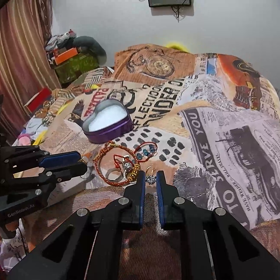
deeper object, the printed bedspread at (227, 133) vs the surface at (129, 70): surface at (129, 70)
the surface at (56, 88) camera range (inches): 59.0
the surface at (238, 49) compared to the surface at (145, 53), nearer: surface at (145, 53)
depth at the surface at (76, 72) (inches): 44.0
